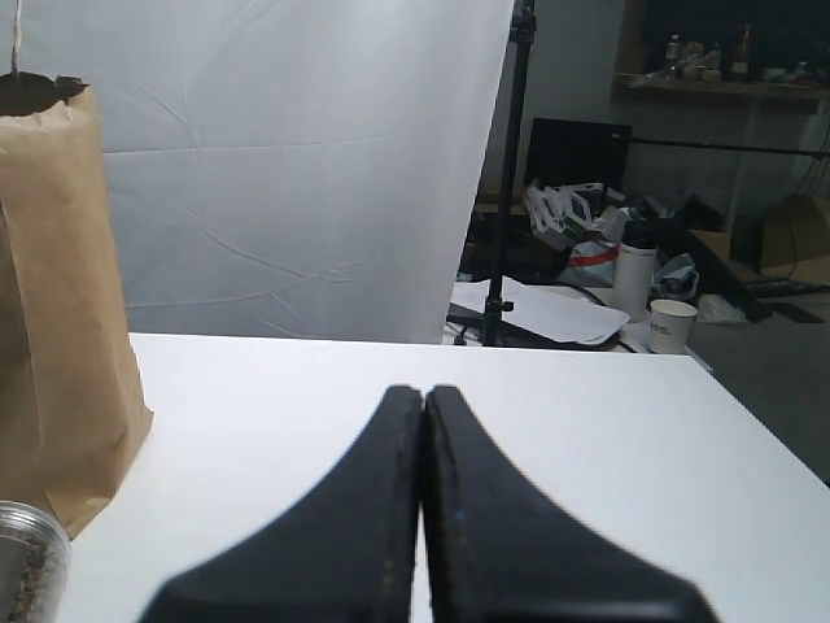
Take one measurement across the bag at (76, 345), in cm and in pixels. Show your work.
True size ≈ 27.6 cm
Edge pixels: (76, 79), (76, 535)
Size in the image = 535 - 79 = 456 px
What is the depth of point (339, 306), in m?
1.061
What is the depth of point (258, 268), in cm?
102.8
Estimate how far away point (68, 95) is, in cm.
39.2
